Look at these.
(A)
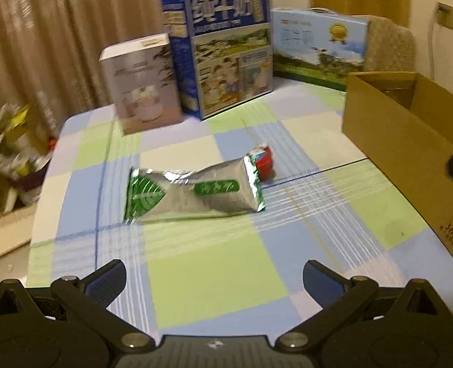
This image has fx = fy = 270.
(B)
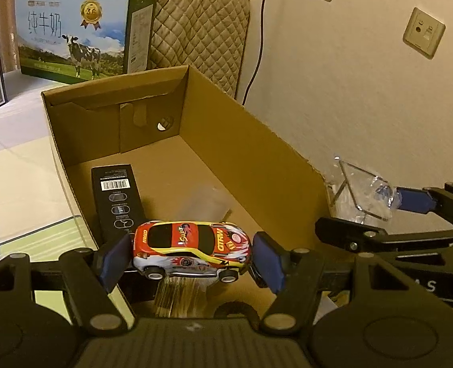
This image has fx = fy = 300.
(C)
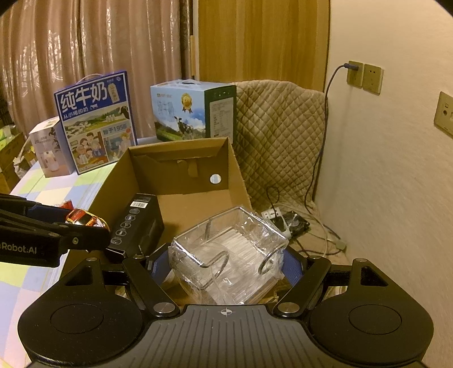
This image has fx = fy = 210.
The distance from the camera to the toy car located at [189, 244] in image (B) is 139 mm.
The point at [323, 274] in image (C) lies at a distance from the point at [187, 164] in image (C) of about 387 mm.
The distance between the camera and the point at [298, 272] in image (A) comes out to 295 mm.
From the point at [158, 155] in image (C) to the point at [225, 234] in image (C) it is 321 mm.
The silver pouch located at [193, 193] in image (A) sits 360 mm from the camera.
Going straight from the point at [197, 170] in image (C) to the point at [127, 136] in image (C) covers 312 mm.
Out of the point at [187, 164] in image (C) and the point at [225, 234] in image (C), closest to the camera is the point at [225, 234] in image (C).
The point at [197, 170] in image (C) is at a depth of 440 mm.
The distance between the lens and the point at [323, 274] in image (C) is 76 mm.
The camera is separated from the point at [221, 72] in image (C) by 650 mm.
